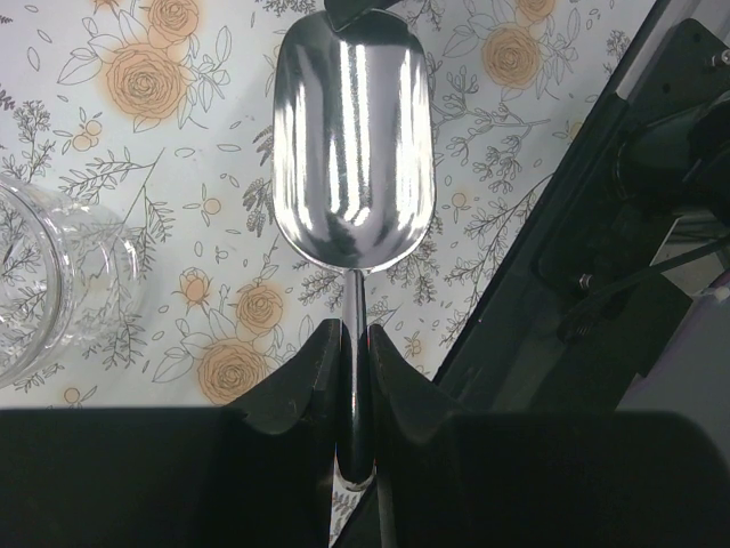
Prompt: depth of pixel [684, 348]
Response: Close to 31cm.

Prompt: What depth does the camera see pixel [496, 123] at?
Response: Maybe 28cm.

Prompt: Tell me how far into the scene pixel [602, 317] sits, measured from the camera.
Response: Pixel [602, 317] sits about 29cm away.

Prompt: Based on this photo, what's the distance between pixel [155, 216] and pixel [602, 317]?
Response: I get 29cm.

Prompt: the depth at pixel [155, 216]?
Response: 25cm or so.

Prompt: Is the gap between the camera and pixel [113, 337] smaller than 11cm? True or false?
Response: false

